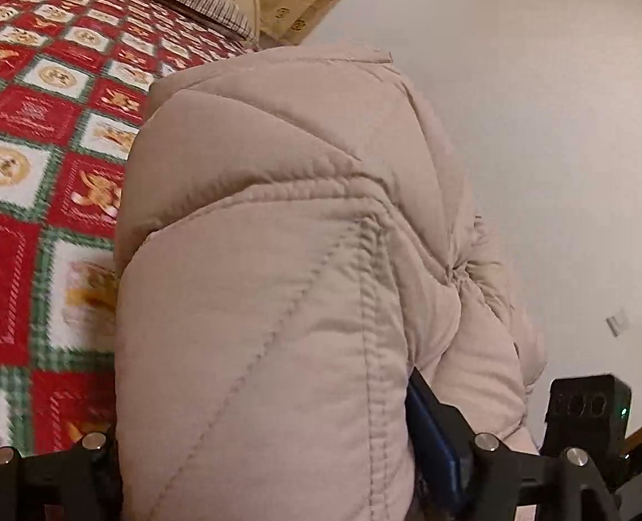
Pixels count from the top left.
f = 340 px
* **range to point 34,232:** 155 millimeters
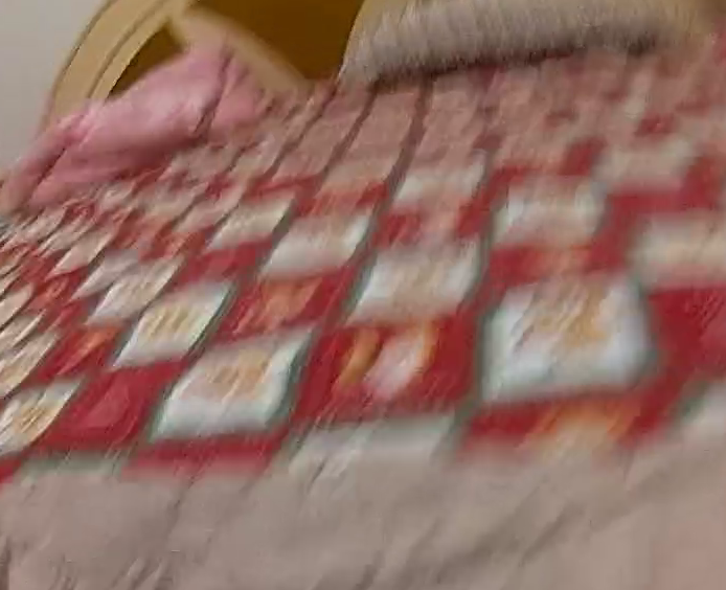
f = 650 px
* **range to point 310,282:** 473 millimeters
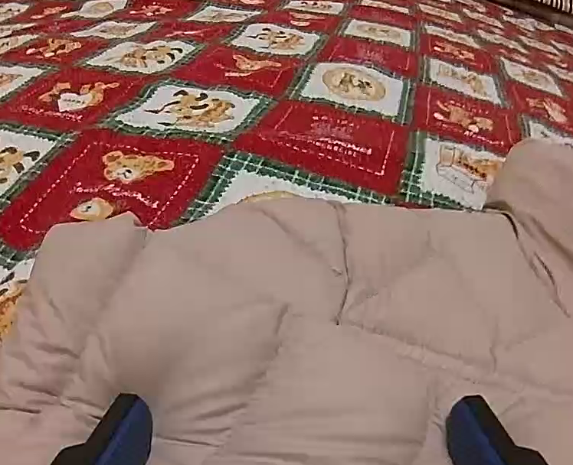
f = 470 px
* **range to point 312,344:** 130 millimeters
